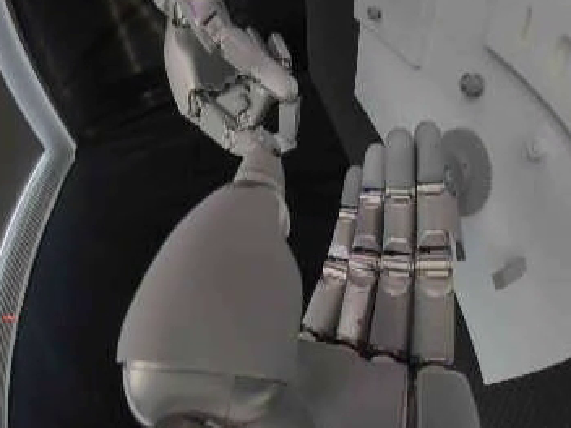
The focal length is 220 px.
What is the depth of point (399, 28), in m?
0.18
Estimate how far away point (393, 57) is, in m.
0.23
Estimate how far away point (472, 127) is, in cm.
13.9
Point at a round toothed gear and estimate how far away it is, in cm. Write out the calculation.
Location: (466, 154)
Edges: (461, 129), (479, 209)
Apparent size = sqrt((479 - 461)**2 + (209 - 129)**2) = 82 px
Actual size ~ 5.6 cm
Depth = focal length * actual size / apparent size = 220 * 5.6 / 82 = 15.0 cm
